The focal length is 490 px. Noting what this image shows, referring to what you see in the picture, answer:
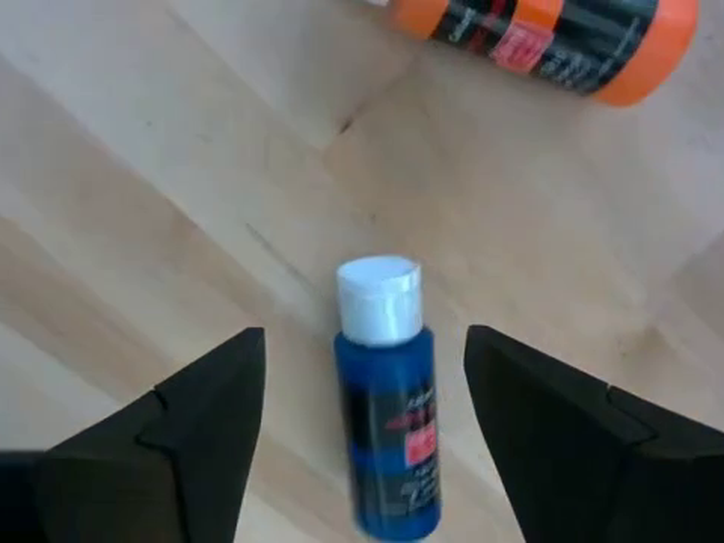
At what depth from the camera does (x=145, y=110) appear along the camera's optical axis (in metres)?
0.152

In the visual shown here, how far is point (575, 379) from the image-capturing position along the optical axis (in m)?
0.079

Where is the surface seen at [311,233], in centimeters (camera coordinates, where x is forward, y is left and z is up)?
(16.9, 1.8, 1.3)

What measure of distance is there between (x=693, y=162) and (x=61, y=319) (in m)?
0.228

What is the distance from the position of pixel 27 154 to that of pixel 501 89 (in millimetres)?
156

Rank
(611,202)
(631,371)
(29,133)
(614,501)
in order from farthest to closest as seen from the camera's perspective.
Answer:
(631,371), (611,202), (29,133), (614,501)

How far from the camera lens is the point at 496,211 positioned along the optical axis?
6.78 inches

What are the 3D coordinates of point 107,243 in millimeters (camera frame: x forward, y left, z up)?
(164, 88, 10)

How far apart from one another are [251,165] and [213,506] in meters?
0.114

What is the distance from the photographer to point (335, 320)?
0.588ft

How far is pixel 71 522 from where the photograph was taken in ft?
0.128

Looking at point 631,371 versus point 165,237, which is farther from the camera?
point 631,371

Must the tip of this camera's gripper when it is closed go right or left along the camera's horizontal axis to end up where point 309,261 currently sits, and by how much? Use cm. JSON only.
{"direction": "left", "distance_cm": 2.2}

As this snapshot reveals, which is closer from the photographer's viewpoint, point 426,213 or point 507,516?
point 426,213

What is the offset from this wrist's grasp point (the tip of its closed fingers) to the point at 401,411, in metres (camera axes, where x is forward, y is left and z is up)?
(0.047, -0.009, -0.027)

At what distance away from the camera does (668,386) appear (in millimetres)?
199

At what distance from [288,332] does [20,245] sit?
9.8cm

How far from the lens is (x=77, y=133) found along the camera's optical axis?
0.153m

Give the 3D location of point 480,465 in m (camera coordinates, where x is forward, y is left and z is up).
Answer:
(0.204, -0.048, -0.079)

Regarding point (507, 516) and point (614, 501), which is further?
point (507, 516)

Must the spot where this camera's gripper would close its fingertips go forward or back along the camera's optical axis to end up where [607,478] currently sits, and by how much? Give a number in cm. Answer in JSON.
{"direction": "back", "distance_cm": 4.6}

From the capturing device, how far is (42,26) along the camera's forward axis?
0.467 ft

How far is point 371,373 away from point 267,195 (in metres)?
0.068

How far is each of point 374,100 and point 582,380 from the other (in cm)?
11.1

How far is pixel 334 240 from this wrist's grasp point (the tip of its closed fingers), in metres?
0.068

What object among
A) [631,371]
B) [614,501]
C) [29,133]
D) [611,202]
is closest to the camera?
[614,501]

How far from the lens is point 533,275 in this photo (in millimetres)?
180
